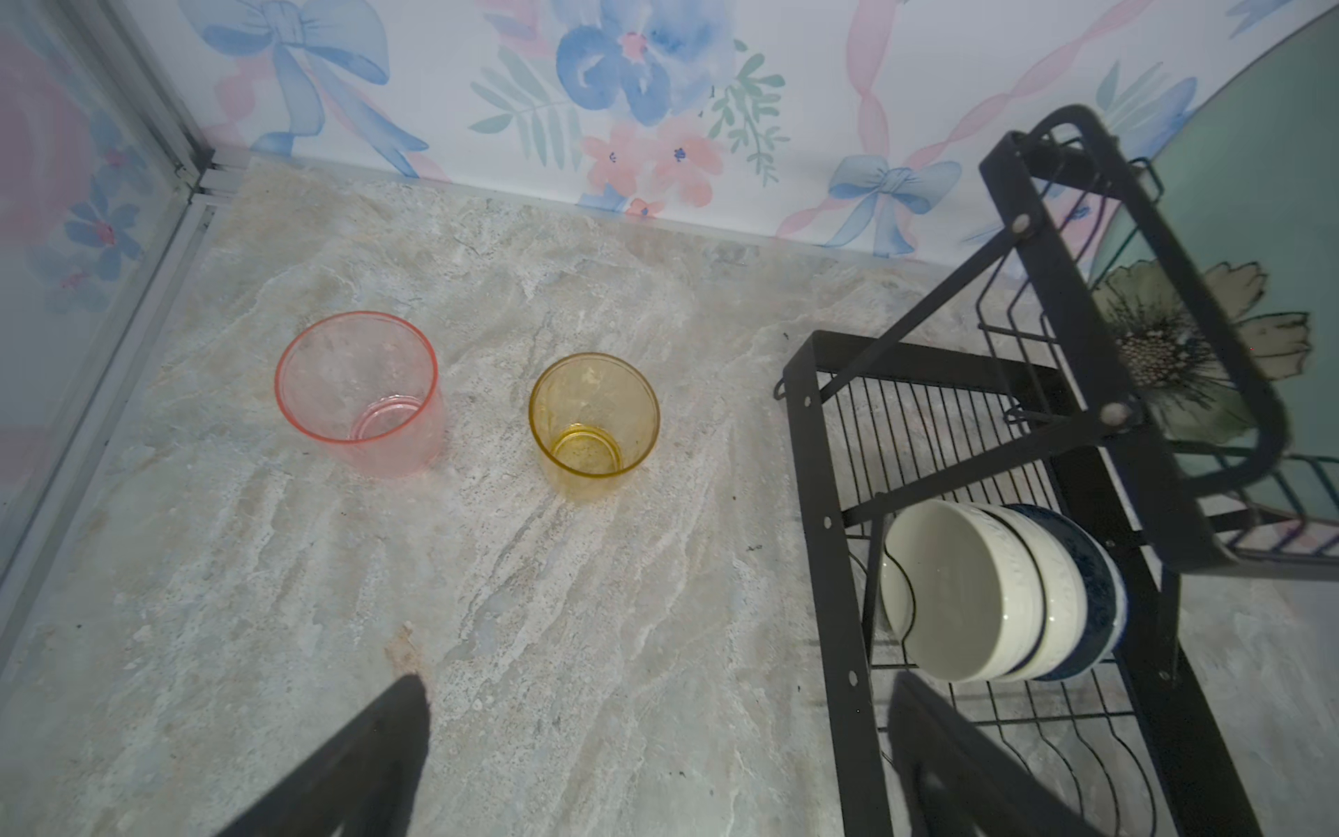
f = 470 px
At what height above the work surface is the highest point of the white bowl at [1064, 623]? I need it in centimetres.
Its top is 12 cm up.
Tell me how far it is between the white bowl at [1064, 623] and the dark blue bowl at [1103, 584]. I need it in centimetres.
Just about 4 cm.
